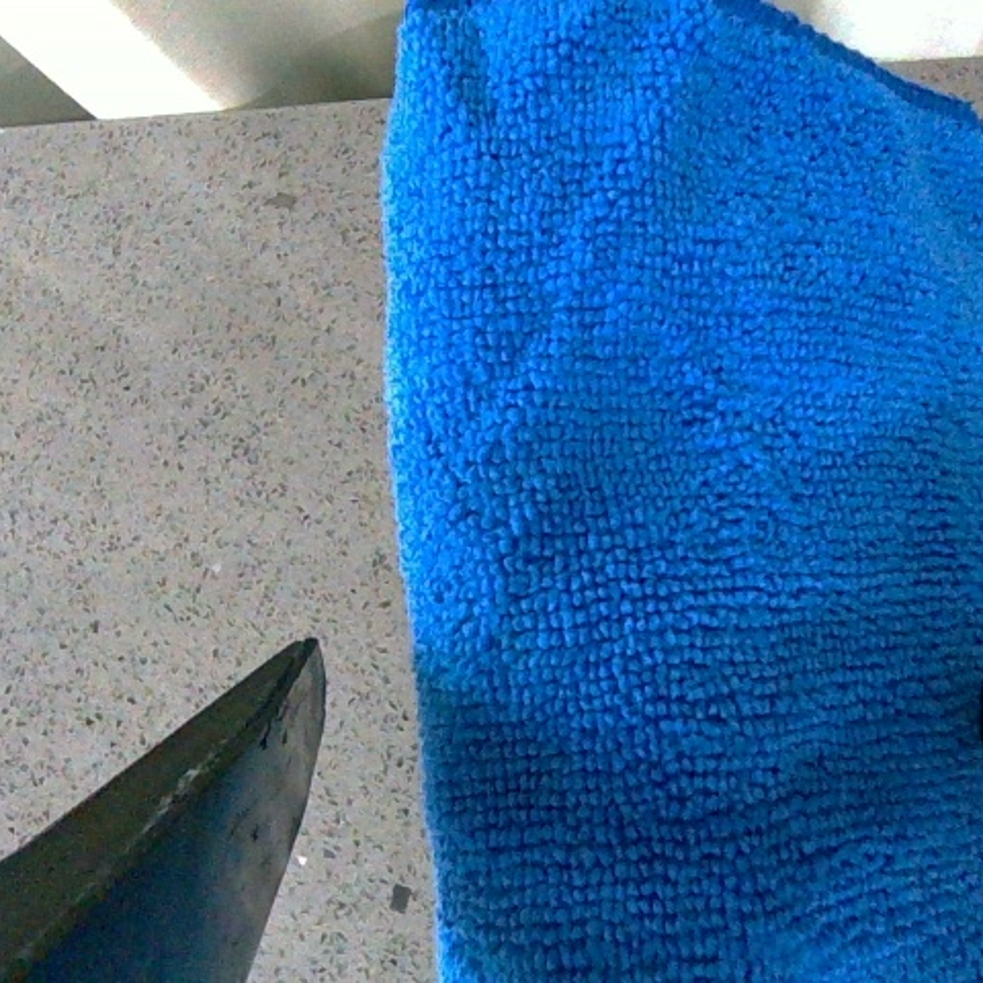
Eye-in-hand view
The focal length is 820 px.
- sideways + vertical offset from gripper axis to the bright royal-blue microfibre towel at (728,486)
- Right 1.0 centimetres, then up 2.3 centimetres.
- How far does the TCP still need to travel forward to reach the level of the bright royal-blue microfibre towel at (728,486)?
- 0.7 centimetres.
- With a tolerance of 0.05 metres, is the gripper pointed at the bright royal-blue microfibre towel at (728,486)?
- Yes.
